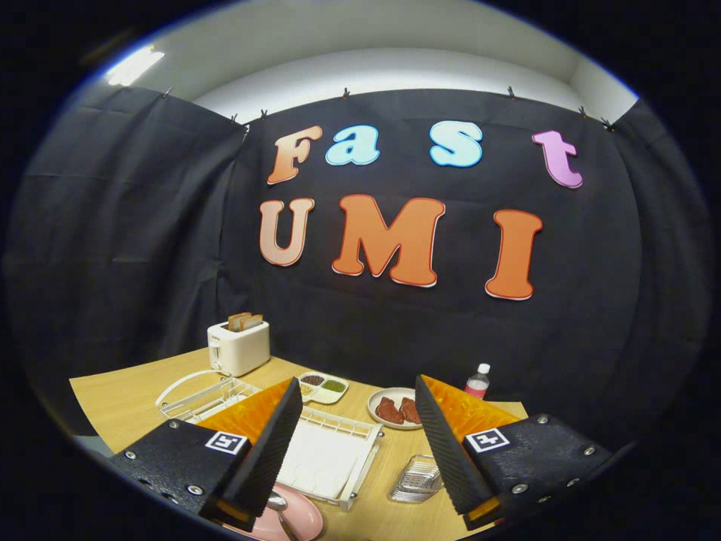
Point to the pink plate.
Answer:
(297, 523)

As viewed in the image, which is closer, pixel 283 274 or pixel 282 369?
pixel 282 369

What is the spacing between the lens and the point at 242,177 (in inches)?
41.14

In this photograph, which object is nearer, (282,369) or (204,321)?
(282,369)

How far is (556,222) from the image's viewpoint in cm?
56.3

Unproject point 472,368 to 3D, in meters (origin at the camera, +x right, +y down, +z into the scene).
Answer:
(0.343, 0.340, 0.643)

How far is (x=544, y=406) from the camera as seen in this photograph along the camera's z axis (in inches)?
20.83

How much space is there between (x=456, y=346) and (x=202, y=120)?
1.587 meters

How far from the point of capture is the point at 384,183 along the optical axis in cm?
78.0

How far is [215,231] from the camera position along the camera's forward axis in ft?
3.280

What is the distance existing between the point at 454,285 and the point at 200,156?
1.263 metres

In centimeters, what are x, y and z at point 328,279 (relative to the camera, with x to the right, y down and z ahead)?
(-11.0, 3.7, 83.9)

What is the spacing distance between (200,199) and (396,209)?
87.6cm

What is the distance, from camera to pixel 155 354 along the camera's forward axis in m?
0.715

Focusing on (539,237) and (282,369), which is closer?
(539,237)

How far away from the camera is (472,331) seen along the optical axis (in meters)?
0.650

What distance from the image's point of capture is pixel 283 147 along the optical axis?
977mm

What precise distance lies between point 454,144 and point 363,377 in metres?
0.974
